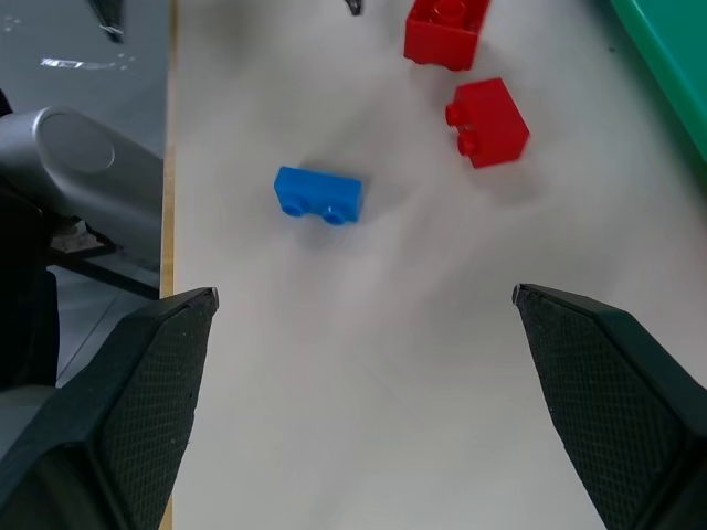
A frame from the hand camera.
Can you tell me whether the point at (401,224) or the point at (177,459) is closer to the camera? the point at (177,459)
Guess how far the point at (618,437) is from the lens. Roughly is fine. approx. 7cm
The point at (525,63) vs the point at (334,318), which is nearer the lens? the point at (334,318)
